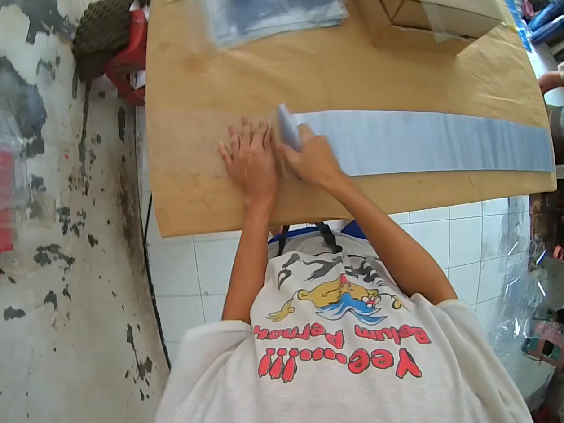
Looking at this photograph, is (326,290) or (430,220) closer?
(326,290)

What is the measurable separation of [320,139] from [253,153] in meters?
0.12

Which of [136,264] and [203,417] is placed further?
[136,264]

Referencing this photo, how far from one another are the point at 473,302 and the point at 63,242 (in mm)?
2181

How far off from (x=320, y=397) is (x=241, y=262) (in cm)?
30.0

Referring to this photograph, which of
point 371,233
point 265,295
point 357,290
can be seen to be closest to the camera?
point 357,290

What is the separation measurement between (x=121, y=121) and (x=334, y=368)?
1.42 meters

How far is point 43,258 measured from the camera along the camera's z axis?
60.5cm

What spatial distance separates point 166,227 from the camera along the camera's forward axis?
1.676ft

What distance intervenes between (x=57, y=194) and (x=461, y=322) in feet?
3.57

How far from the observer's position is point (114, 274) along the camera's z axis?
1024 millimetres

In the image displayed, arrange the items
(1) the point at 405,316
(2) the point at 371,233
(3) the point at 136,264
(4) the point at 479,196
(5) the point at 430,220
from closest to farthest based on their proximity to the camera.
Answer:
(1) the point at 405,316, (2) the point at 371,233, (4) the point at 479,196, (3) the point at 136,264, (5) the point at 430,220

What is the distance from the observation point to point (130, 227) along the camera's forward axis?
1.22 meters

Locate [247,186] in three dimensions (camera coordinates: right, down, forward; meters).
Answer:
(-0.060, -0.044, 0.480)

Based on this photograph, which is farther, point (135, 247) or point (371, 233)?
point (135, 247)

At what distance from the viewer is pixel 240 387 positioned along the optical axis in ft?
0.67

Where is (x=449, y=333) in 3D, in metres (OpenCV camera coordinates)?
(0.186, 0.127, 0.238)

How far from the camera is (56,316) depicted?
24.00 inches

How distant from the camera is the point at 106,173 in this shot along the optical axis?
3.383 feet

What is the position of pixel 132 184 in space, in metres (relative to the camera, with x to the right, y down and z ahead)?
(-0.755, -0.150, 1.256)

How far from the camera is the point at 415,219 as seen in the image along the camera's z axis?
56.18 inches

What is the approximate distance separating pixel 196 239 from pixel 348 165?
3.479ft

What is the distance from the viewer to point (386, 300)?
0.28 m
